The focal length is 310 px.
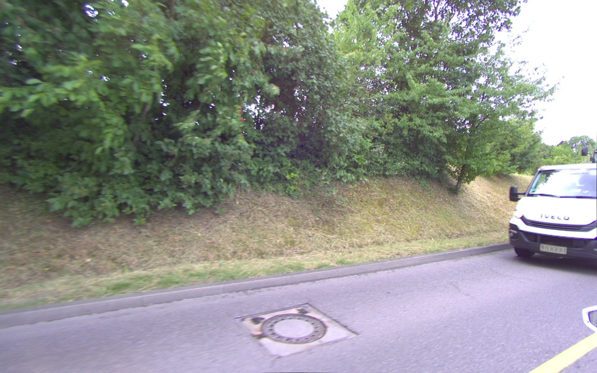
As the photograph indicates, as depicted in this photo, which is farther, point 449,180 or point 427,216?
point 449,180

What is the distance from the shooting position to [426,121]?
10.9 m

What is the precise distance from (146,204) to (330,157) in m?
4.81

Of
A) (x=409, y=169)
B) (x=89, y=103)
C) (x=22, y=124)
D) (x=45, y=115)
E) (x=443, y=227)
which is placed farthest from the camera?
(x=409, y=169)

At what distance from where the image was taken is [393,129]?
10540 millimetres

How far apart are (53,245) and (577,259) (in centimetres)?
1025

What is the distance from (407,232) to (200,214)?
563 cm

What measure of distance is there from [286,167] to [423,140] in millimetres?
6340

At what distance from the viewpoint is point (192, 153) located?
629cm

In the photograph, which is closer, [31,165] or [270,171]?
[31,165]

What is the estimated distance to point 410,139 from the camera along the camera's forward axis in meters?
11.6

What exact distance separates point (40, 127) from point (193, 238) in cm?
315

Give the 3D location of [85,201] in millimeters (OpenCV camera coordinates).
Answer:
(-3857, 212, 5477)

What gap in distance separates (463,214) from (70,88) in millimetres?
11282

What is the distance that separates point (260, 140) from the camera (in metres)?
7.84

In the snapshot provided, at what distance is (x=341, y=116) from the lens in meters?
7.60

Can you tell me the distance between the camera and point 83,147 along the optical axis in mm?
4911

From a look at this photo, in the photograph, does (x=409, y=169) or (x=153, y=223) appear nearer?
(x=153, y=223)

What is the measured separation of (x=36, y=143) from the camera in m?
5.08

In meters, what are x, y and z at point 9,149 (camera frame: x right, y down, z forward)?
(-5.08, -0.66, 5.33)

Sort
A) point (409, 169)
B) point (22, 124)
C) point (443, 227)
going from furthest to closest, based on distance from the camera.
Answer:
point (409, 169)
point (443, 227)
point (22, 124)

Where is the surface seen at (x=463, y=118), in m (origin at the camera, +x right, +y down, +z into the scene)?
(6.12, -2.54, 11.51)

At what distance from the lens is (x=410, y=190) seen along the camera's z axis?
10.7 metres
